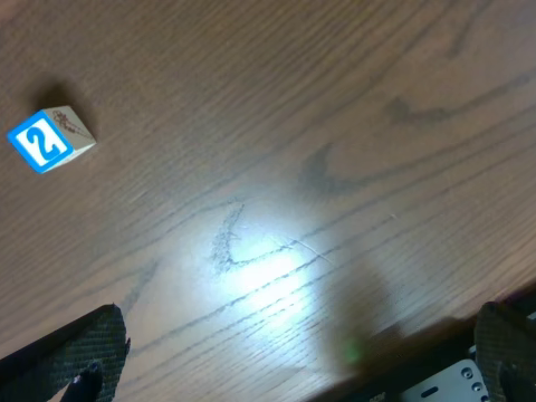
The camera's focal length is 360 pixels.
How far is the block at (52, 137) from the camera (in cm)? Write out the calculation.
Physical size: about 4.0 cm
Edges: (24, 158), (79, 119)
Size in the image = sqrt((79 - 24)^2 + (158 - 119)^2) = 67 px
Distance from the camera = focal length * physical size / size in the image = 360 * 4.0 / 67 = 21.5 cm
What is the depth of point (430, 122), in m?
0.257
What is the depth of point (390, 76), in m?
0.245
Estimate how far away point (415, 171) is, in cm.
26.8
